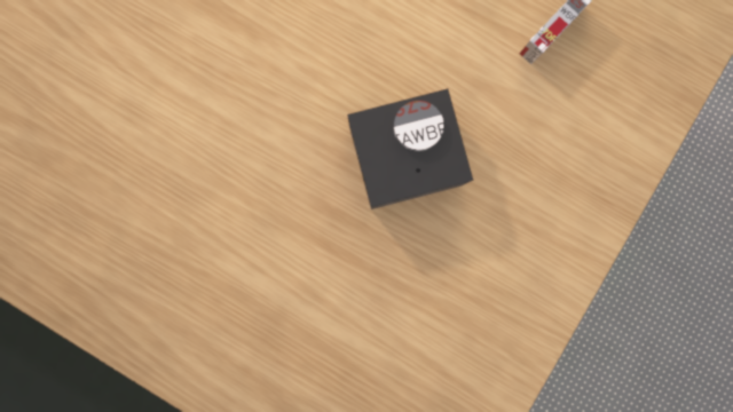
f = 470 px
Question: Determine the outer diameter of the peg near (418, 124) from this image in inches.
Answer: 1.9

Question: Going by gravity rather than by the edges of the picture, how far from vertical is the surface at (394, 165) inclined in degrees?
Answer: 90

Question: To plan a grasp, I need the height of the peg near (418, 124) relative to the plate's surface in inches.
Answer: 0.4

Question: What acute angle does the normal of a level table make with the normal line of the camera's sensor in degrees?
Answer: 3

